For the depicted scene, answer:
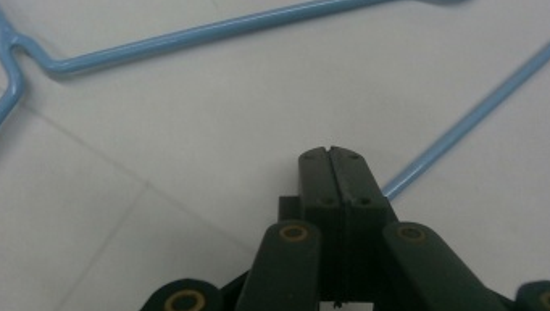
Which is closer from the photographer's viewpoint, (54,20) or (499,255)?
(499,255)

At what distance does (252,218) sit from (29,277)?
0.228ft

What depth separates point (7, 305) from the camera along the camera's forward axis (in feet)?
0.354

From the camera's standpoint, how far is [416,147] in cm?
11.4

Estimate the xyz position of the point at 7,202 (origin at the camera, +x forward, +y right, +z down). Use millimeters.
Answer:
(115, -85, 15)

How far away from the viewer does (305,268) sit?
0.057 metres

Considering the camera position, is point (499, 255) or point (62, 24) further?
point (62, 24)

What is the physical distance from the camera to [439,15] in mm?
126

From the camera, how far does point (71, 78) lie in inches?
4.92

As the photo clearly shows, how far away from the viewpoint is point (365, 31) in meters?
0.125

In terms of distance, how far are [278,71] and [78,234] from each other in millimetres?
83

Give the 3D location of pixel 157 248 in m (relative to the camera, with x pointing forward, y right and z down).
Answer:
(0.110, -0.036, 0.029)

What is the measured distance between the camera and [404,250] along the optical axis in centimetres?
6.1

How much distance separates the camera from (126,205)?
114 mm

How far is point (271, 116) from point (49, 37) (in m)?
0.084

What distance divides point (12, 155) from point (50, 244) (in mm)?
33
